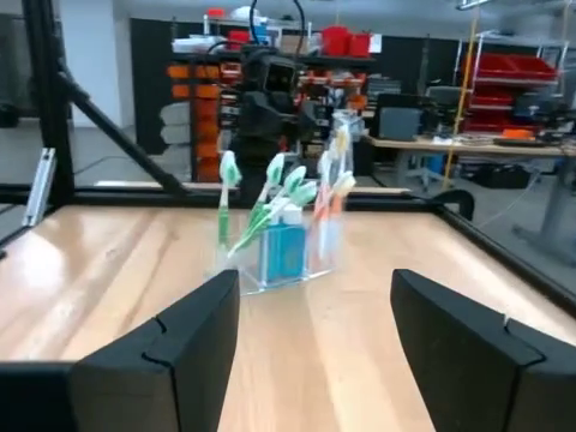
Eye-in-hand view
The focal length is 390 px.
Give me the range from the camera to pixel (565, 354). The distance from the camera to pixel (565, 354) is 6.2 cm.
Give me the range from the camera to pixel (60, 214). The distance from the camera to pixel (60, 214) is 65.7 cm.
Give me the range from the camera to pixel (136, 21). The distance from the camera to pixel (136, 21) is 402.1 cm.
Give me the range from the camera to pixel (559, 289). The distance from the camera to pixel (559, 289) is 47.6 cm.
